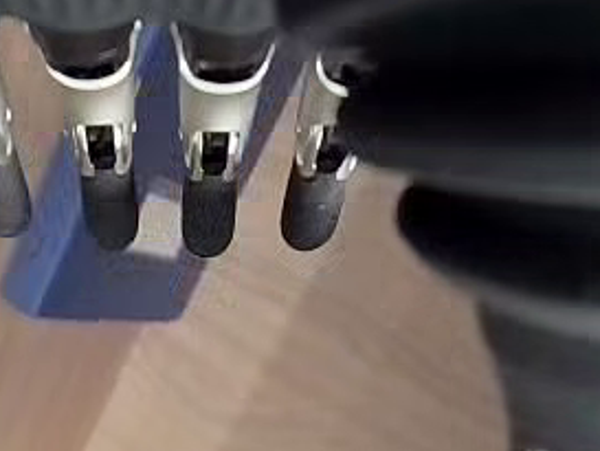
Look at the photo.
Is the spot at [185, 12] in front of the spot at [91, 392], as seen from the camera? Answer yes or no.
yes
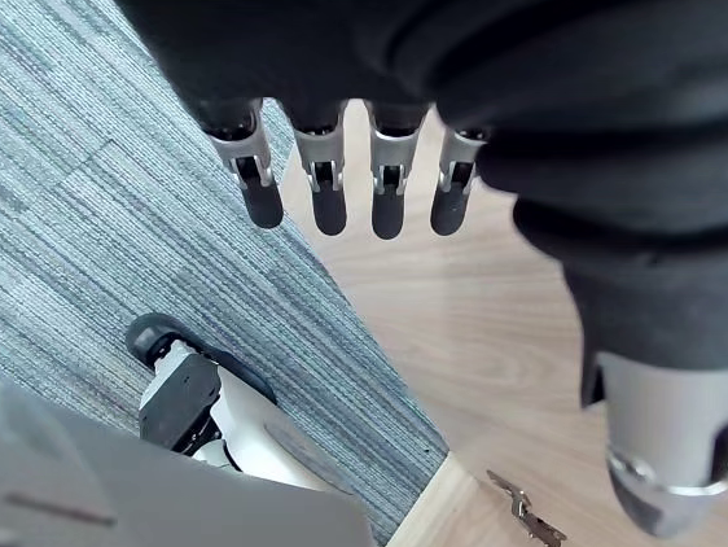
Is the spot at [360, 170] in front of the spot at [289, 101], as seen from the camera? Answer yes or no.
no
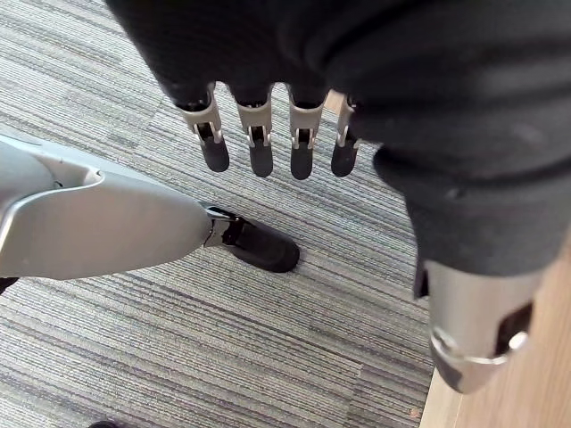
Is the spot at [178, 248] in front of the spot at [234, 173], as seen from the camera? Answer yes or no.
yes
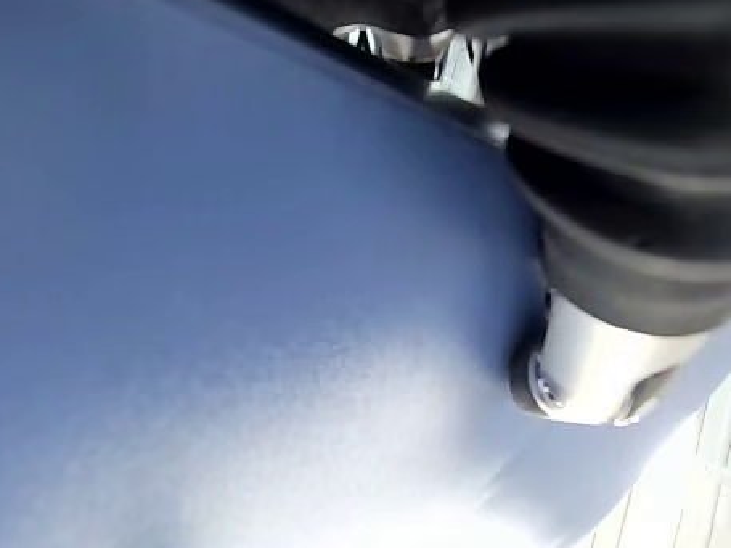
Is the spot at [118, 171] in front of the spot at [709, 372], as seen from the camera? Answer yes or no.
yes
